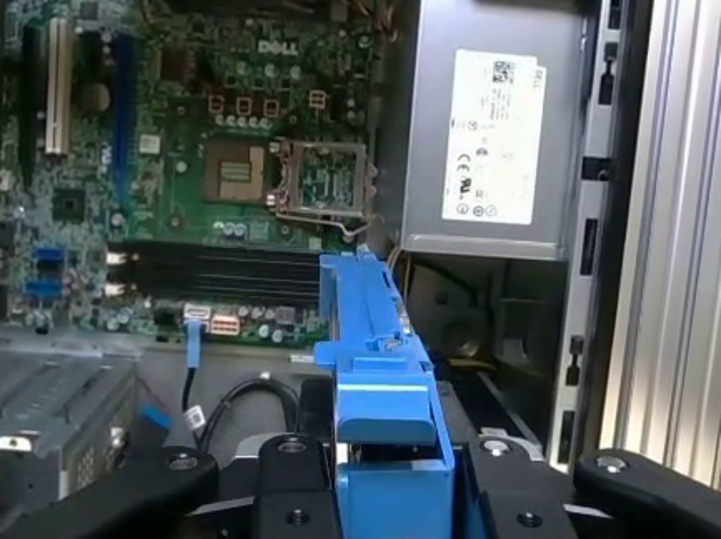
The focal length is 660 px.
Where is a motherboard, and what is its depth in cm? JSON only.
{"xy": [187, 132], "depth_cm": 44.7}
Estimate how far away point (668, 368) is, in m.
0.49
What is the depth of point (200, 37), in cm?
44.2
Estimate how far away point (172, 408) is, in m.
0.47
